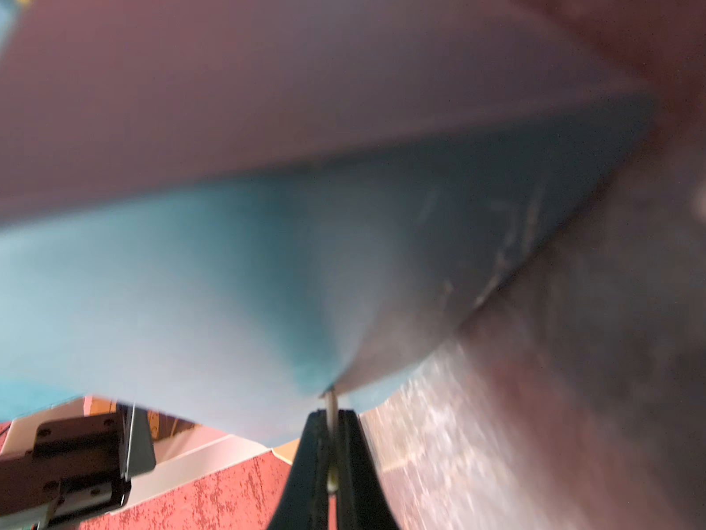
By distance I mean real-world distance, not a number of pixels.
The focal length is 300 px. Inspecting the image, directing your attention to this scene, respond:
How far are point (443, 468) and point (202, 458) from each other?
12.44 inches

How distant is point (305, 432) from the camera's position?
8.3cm

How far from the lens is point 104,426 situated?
0.227m

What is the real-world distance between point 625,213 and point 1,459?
343mm

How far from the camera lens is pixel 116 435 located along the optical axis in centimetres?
22.8

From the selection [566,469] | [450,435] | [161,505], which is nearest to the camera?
[566,469]

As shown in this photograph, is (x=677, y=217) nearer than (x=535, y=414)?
Yes

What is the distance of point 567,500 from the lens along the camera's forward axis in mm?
69

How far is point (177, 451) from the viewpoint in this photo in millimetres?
309

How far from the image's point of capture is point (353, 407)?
13.0 centimetres

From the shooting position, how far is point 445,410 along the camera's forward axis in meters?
0.116

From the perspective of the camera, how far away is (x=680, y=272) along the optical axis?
41 mm

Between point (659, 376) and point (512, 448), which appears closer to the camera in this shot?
point (659, 376)

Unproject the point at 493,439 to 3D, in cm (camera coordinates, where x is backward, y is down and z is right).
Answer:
(-9.0, 4.7, 4.0)

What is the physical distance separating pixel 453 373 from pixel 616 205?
2.79 inches

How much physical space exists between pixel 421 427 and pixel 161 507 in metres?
0.696

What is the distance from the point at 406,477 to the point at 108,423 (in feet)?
0.788

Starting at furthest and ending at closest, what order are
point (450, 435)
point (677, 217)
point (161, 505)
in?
1. point (161, 505)
2. point (450, 435)
3. point (677, 217)

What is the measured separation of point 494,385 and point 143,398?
0.091m

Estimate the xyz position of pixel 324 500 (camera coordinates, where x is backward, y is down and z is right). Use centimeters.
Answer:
(-6.3, 4.6, -0.6)

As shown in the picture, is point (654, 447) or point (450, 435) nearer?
point (654, 447)

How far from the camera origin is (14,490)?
0.175m

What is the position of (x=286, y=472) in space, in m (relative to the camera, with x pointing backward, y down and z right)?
(-0.617, 0.403, -0.141)
